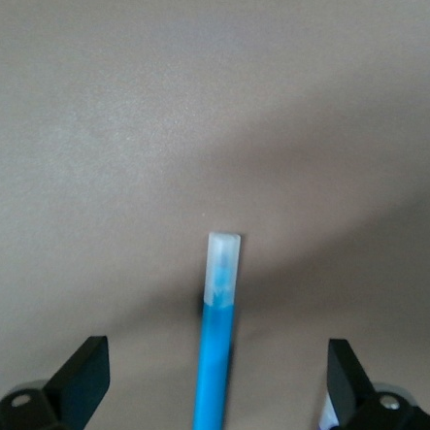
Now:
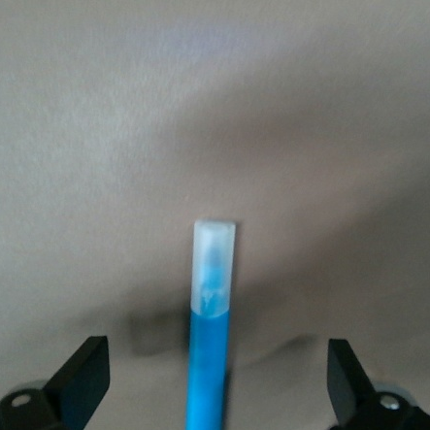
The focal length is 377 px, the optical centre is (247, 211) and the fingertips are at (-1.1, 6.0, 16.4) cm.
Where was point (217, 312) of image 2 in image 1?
[225, 303]
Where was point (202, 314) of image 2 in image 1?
[213, 306]
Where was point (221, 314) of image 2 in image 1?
[228, 306]
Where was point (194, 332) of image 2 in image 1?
[206, 319]
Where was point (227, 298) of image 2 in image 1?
[232, 293]
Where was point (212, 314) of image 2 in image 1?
[220, 305]
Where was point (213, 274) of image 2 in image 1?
[222, 274]
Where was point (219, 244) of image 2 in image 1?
[228, 251]
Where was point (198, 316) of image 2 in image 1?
[210, 307]
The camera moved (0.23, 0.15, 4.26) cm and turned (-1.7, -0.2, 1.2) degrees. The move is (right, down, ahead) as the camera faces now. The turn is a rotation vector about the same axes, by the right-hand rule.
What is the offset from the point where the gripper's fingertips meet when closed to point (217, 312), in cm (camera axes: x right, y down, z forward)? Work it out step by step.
Same point in image 1: (225, 303)
Lens distortion: small
With the camera's turn undone = (225, 303) rotated by (1.7, 0.2, -1.2) degrees = (228, 292)
Disparity in y = 292 - 312 = -20 px
Pixels from centre = 292 - 211 = 81 px
Depth = (focal length * move down - pixels from centre * move ahead) / disparity = (377 * 0.15 - 81 * 4.26) / (-20) = (56.55 - 345.06) / (-20) = -288.51 / (-20) = 14.4 cm
Right of the camera = (x - centre x) * depth / focal length = (217 - 247) * 14.4 / 377 = -1.1 cm
Down from the camera = (y - centre y) * depth / focal length = (312 - 211) * 14.4 / 377 = 3.9 cm
Offset = (right, down, depth) - fingertips = (-1.1, 3.9, 14.4) - (-1.1, 6.0, 16.4) = (0.0, -2.1, -2.0) cm
If I closed now, would that point be between the fingertips? no
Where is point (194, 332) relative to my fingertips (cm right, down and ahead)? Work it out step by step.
Same point in image 1: (206, 319)
Lens distortion: small
With the camera's turn undone = (206, 319) rotated by (1.7, 0.2, -1.2) degrees = (210, 308)
Disparity in y = 308 - 332 = -24 px
Pixels from centre = 308 - 211 = 97 px
Depth = (focal length * move down - pixels from centre * move ahead) / disparity = (377 * 0.15 - 97 * 4.26) / (-24) = (56.55 - 413.22) / (-24) = -356.67 / (-24) = 14.9 cm
Right of the camera = (x - centre x) * depth / focal length = (194 - 247) * 14.9 / 377 = -2.1 cm
Down from the camera = (y - centre y) * depth / focal length = (332 - 211) * 14.9 / 377 = 4.8 cm
Offset = (right, down, depth) - fingertips = (-2.1, 4.8, 14.9) - (-1.1, 6.0, 16.4) = (-1.0, -1.2, -1.5) cm
If I closed now, would that point be between the fingertips? maybe
